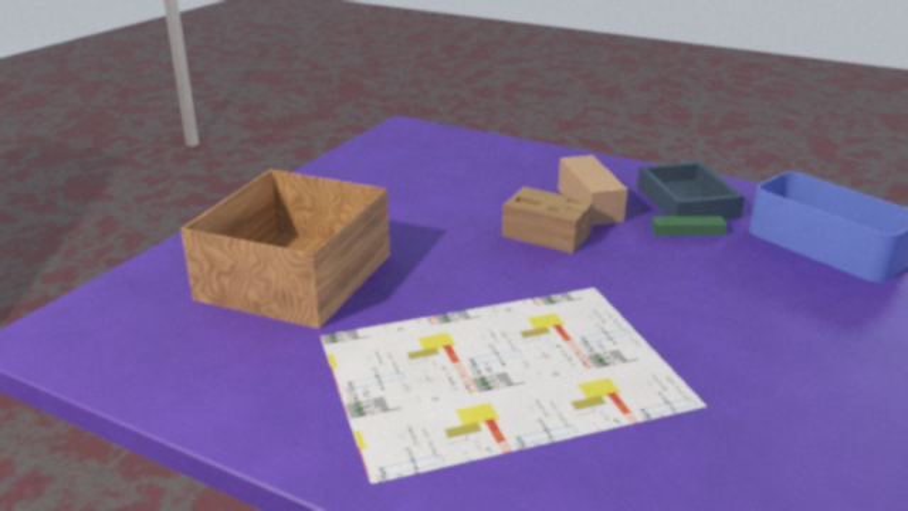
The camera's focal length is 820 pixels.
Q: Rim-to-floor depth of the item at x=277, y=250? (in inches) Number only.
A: 3.2
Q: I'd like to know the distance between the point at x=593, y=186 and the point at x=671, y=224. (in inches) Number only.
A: 4.1
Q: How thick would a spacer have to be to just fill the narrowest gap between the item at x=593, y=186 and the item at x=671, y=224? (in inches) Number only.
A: 1.3
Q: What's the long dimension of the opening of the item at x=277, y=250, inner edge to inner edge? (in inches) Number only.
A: 6.4
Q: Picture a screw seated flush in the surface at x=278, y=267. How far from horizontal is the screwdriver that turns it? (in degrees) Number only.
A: 0
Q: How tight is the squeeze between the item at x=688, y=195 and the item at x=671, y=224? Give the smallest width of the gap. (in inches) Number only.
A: 0.3
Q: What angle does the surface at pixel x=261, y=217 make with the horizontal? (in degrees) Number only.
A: 90
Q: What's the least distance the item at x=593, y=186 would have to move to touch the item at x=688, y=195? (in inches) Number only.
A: 2.4
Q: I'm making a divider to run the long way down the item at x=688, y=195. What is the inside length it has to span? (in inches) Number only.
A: 4.1
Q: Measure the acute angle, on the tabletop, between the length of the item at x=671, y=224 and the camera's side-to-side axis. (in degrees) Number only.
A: 1
